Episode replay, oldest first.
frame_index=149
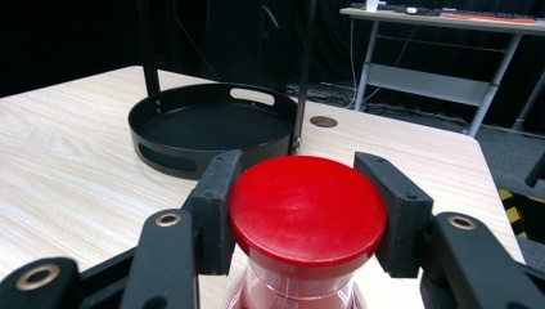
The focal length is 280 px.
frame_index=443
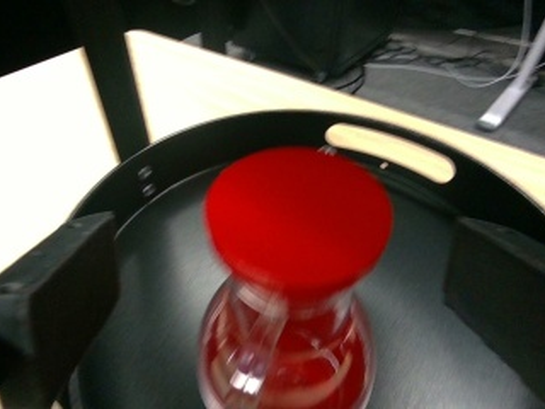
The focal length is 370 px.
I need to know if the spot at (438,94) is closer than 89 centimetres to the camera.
No.

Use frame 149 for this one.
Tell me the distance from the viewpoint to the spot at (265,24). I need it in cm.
170.1 centimetres.

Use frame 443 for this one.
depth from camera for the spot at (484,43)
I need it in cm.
182.5 centimetres.

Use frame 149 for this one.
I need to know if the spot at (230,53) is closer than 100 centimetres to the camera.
No.

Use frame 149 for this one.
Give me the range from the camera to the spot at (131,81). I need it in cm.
63.1 centimetres.

